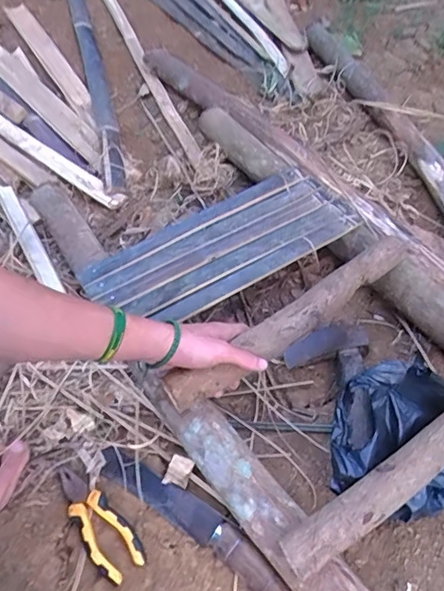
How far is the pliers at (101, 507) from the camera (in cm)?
58.1
